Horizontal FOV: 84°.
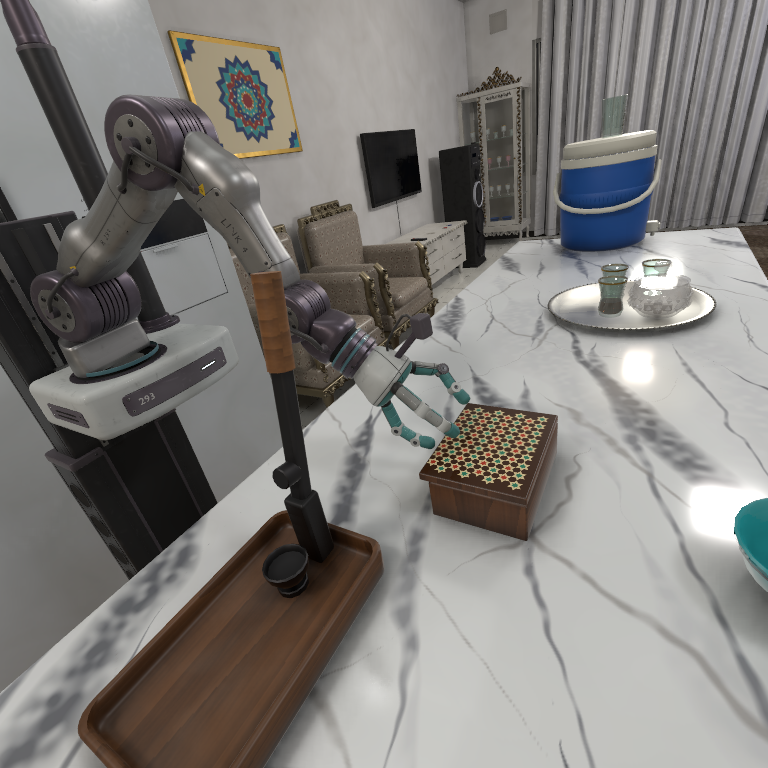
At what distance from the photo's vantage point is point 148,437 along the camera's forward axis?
0.85 meters

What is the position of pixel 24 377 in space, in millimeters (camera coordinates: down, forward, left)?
(-10, 674, 573)

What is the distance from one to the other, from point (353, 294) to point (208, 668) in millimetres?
2506

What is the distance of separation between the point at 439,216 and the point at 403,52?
5.475 ft

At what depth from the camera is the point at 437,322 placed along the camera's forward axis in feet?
3.51

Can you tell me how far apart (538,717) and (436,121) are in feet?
18.49

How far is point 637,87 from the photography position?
4.56 meters

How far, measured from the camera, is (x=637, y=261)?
48.81 inches

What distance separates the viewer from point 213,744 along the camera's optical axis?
0.32 m

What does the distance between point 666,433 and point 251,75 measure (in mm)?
3142

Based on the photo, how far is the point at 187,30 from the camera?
2304 millimetres

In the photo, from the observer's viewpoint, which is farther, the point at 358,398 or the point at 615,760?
the point at 358,398

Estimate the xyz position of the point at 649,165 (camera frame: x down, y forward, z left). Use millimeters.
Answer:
(-663, 1284, -806)

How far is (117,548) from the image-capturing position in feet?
2.80

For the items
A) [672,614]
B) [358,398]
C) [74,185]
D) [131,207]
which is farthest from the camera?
[74,185]

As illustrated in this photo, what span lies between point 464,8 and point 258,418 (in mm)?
5892

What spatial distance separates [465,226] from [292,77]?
2.48 metres

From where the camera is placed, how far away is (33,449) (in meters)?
1.27

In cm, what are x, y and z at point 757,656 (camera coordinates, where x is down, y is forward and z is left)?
(20.8, 32.3, -28.5)

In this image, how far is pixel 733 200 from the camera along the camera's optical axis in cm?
459.2

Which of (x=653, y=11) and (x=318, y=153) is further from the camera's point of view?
(x=653, y=11)

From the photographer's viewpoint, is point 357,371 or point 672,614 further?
point 357,371

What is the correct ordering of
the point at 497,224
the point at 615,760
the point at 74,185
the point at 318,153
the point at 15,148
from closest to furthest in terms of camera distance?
the point at 615,760
the point at 15,148
the point at 74,185
the point at 318,153
the point at 497,224
